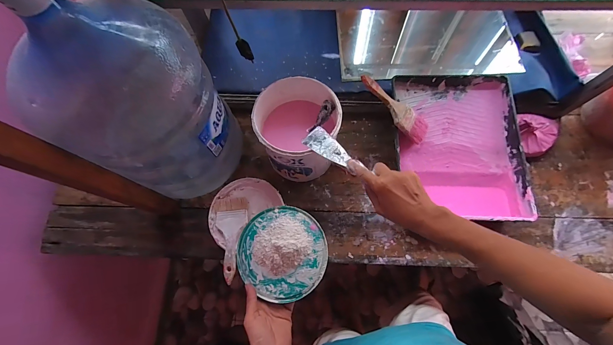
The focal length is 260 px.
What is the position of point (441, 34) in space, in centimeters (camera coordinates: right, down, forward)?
(55.8, -56.9, 108.8)

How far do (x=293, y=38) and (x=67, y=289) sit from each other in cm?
115.0

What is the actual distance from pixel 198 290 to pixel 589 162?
1532 mm

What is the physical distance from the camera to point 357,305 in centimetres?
121.1

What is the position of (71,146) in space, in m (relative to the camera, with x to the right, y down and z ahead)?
(-0.327, -0.036, 0.368)

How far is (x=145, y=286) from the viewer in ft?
4.046

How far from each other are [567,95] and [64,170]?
105.1cm

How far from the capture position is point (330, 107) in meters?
0.559

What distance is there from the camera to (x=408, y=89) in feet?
2.236

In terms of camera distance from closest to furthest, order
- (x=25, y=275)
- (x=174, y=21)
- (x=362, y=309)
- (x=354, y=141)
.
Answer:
(x=174, y=21)
(x=354, y=141)
(x=25, y=275)
(x=362, y=309)

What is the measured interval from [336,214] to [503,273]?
14.54 inches

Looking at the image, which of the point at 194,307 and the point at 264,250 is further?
the point at 194,307

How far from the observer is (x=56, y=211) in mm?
666

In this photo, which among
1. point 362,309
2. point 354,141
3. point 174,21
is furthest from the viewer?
point 362,309

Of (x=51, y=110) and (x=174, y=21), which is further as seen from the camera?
(x=174, y=21)

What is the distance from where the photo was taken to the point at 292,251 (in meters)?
0.448

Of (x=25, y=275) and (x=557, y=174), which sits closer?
(x=557, y=174)

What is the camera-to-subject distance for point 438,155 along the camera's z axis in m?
0.644

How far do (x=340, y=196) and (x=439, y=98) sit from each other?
0.355m

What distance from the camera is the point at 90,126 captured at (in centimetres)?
35.5

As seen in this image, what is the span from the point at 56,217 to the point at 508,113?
3.744ft

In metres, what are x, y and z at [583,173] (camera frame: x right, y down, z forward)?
(0.693, 0.003, 0.659)

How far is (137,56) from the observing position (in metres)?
0.345
